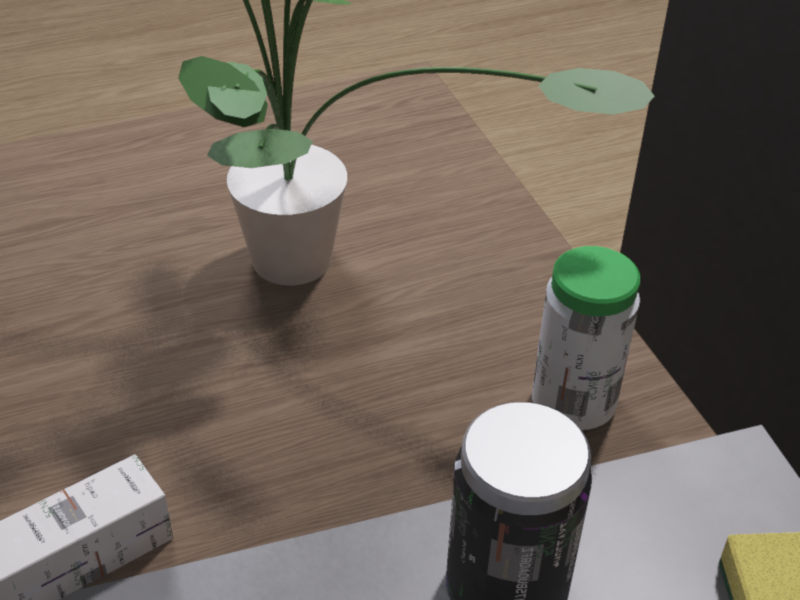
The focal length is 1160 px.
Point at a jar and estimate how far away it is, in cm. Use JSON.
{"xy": [518, 505], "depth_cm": 60.0}
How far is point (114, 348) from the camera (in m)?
0.856
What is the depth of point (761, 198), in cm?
117.1
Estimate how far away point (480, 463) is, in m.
0.613
